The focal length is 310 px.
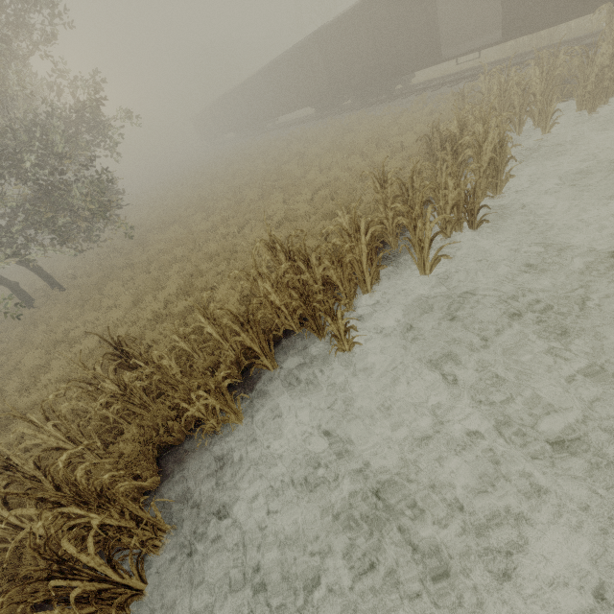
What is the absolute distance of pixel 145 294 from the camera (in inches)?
395

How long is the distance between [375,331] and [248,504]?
339cm

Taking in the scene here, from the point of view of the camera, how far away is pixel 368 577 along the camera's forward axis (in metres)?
3.26

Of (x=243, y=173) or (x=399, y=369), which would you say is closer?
(x=399, y=369)

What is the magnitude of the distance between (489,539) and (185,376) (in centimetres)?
505

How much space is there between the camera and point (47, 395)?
6.83 m

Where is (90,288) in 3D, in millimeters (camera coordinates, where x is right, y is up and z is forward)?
(-8776, 759, 12453)

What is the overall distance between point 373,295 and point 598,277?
11.9 ft

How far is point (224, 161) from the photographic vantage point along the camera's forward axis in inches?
1122

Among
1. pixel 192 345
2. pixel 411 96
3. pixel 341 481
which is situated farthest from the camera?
pixel 411 96

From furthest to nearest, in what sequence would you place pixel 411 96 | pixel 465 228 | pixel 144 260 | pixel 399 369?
pixel 411 96, pixel 144 260, pixel 465 228, pixel 399 369

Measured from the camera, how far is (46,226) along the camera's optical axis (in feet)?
38.4

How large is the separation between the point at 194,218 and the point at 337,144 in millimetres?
8120

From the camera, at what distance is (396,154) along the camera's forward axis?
11641 millimetres

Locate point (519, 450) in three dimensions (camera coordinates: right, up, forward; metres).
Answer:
(2.50, -1.69, 3.62)

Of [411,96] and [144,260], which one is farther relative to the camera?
[411,96]

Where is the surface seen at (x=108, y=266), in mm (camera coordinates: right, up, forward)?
(-10002, 2059, 15500)

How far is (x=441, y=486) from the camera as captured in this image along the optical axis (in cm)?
362

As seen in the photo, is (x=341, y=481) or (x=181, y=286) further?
(x=181, y=286)

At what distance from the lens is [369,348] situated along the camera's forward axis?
543 centimetres

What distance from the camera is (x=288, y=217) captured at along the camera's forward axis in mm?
10406

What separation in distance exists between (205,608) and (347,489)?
2045 mm

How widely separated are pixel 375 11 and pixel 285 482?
68.5ft
